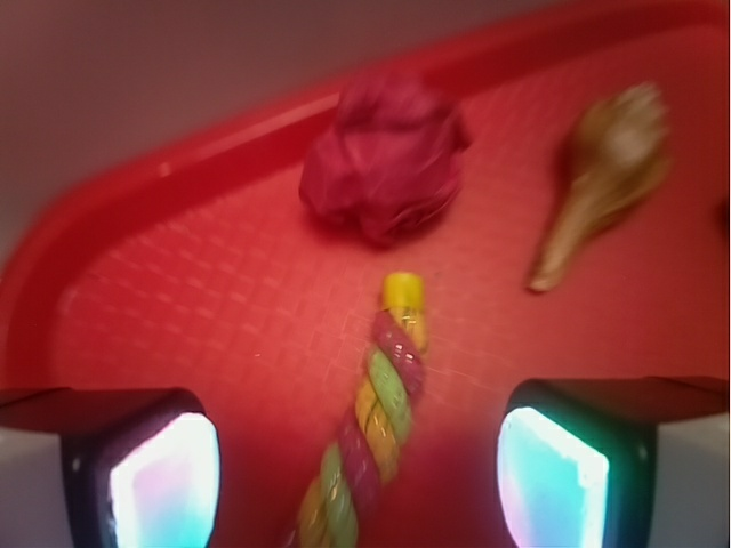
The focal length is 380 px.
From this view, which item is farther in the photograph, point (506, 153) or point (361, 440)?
point (506, 153)

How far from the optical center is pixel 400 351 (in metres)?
0.113

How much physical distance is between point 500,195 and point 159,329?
0.135 m

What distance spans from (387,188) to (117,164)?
4.23 inches

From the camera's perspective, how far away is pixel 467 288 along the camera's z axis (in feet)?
0.429

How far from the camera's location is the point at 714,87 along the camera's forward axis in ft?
0.511

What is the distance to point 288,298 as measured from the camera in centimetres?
13.2

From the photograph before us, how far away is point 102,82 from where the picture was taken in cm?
11.8

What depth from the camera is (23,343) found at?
124 millimetres

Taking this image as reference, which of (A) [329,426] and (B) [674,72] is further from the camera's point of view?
(B) [674,72]

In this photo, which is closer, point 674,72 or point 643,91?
point 643,91

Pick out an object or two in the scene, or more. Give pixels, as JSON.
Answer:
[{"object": "multicolored rope", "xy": [372, 427]}]

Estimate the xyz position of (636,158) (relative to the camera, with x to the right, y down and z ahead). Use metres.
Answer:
(0.094, -0.040, 0.115)

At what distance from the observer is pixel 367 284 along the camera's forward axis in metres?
0.132

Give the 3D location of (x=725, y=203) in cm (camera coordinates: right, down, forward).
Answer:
(15.4, -3.1, 13.6)

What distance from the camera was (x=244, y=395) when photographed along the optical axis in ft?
0.405

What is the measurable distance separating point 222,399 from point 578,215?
134mm

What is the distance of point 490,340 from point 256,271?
0.278ft
